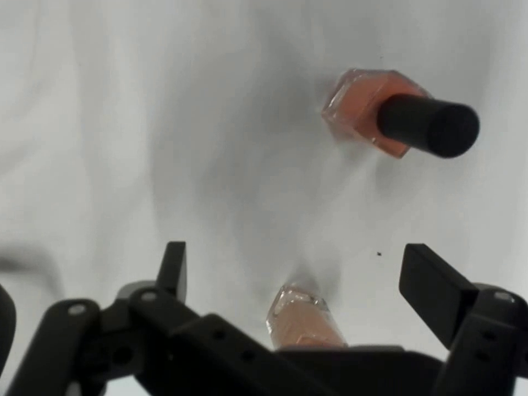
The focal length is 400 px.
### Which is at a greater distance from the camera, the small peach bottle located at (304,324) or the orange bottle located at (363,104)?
The small peach bottle

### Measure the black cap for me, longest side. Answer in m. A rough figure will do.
0.04 m

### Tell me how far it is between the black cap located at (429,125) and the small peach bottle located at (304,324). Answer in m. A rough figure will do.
0.12 m

